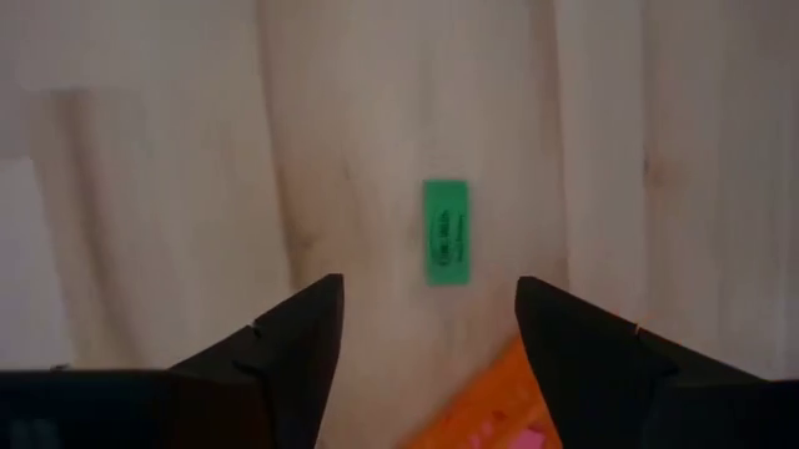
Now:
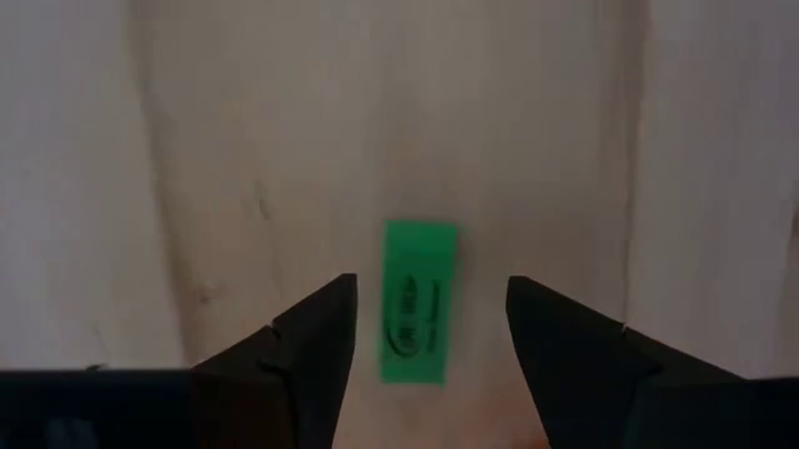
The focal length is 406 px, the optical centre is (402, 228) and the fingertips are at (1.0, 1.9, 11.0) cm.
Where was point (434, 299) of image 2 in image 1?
[459, 225]
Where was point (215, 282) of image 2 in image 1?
[317, 229]
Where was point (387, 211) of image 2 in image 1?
[423, 172]
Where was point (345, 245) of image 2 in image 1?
[400, 197]
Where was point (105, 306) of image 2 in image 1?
[233, 258]
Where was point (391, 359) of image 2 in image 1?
[433, 268]
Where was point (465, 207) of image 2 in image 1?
[470, 168]
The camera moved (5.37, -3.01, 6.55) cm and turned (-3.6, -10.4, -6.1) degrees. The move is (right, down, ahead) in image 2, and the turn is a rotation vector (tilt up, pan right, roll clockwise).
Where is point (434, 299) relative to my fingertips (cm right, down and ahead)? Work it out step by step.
Same point in image 1: (459, 225)
Lens distortion: small
With the camera's turn undone = (459, 225) rotated by (3.6, 10.4, 6.1) degrees = (538, 209)
Disparity in x = 538 - 434 = 104 px
Pixels from centre = 538 - 402 = 136 px
Depth = (focal length * move right - pixels from centre * move ahead) / disparity = (406 * 5.37 - 136 * 6.55) / 104 = (2180.22 - 890.8) / 104 = 1289.42 / 104 = 12.4 cm
Right of the camera = (x - centre x) * depth / focal length = (434 - 402) * 12.4 / 406 = 1.0 cm
Down from the camera = (y - centre y) * depth / focal length = (299 - 228) * 12.4 / 406 = 2.2 cm
From the fingertips = (right, down, depth) - fingertips = (1.0, 2.2, 12.4) - (1.0, 1.9, 11.0) = (0.0, 0.3, 1.4) cm
Would closing now pinch that exact spot? maybe
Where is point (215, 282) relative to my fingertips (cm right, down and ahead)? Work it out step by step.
Same point in image 1: (317, 229)
Lens distortion: small
With the camera's turn undone = (317, 229) rotated by (3.6, 10.4, 6.1) degrees = (393, 199)
Disparity in x = 393 - 215 = 178 px
Pixels from centre = 393 - 402 = -9 px
Depth = (focal length * move right - pixels from centre * move ahead) / disparity = (406 * 5.37 - (-9) * 6.55) / 178 = (2180.22 - (-58.95)) / 178 = 2239.17 / 178 = 12.6 cm
Right of the camera = (x - centre x) * depth / focal length = (215 - 402) * 12.6 / 406 = -5.8 cm
Down from the camera = (y - centre y) * depth / focal length = (282 - 228) * 12.6 / 406 = 1.7 cm
From the fingertips = (right, down, depth) - fingertips = (-5.8, 1.7, 12.6) - (1.0, 1.9, 11.0) = (-6.8, -0.2, 1.6) cm
Would closing now pinch that exact spot? no
